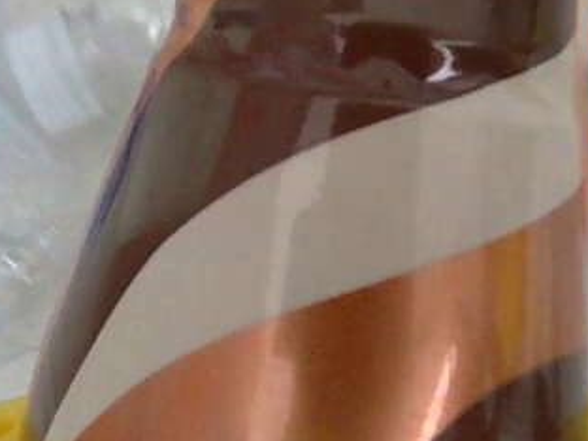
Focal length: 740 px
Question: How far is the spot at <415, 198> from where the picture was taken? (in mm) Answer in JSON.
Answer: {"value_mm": 58}

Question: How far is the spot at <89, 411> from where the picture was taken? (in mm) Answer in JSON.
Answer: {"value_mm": 62}

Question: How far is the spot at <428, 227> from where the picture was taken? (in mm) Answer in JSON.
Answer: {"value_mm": 57}

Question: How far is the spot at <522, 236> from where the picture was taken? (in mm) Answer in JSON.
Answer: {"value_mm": 60}

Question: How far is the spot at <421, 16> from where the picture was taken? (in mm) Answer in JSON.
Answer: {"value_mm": 60}

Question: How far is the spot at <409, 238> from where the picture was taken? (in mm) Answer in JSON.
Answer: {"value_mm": 57}

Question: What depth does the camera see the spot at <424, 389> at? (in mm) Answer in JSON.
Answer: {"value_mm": 56}

